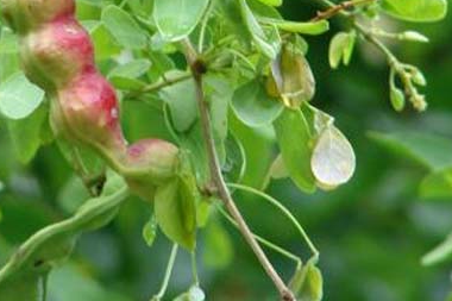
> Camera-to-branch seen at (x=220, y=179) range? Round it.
60 cm
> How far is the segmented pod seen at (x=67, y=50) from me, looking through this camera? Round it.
58 cm
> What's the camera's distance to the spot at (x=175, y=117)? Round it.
62 cm
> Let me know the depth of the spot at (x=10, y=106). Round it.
63 cm
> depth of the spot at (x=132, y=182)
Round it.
60 cm
